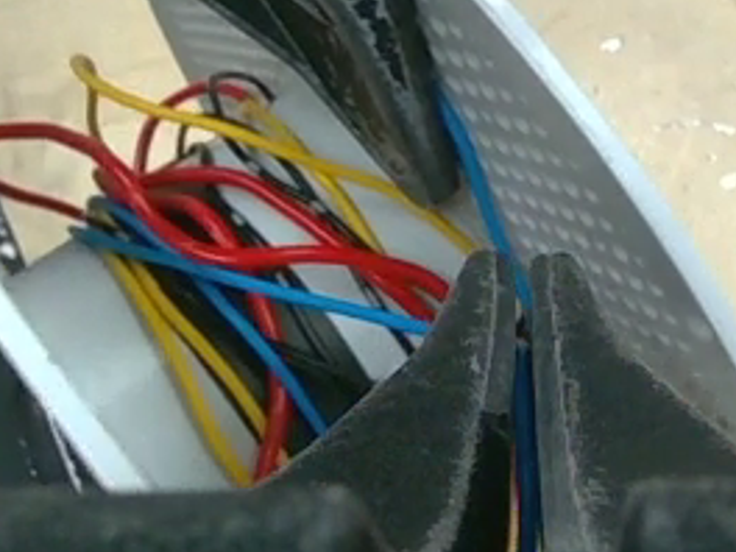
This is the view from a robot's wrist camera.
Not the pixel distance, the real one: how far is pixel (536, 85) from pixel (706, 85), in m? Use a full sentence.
The direct distance between pixel (536, 85) and pixel (706, 85) works out to 0.324 meters.
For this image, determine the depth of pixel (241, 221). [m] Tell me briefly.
The distance from the camera to pixel (241, 221) is 0.192 meters.
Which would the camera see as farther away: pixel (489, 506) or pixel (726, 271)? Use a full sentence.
Looking at pixel (489, 506) and pixel (726, 271), the one further back is pixel (726, 271).
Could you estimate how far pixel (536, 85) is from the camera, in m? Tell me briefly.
Pixel (536, 85) sits 0.139 meters from the camera.
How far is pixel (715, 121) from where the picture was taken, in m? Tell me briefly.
Measured from the camera, pixel (715, 121) is 0.434 meters away.
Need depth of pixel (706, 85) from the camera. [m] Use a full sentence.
The distance from the camera to pixel (706, 85) comes out to 0.441 meters.
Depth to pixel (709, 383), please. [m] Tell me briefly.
The depth of pixel (709, 383) is 0.145 meters.
